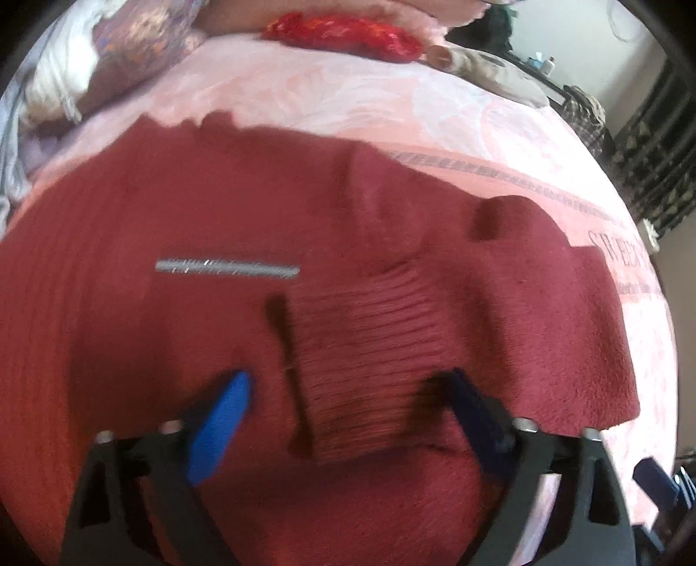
The pink blanket at [348, 100] sits 9 inches from the camera.
Measured from the camera, the dark red knit garment at [173, 348] is 4 inches away.
From the lens, the short silver strip at [226, 268] is about 5 inches away.
Of the point at [533, 165] and the point at [451, 399], the camera is farther from the point at [533, 165].
The point at [185, 264] appears at a camera distance of 5 inches.
Looking through the camera, the point at [573, 340] is about 5 inches away.
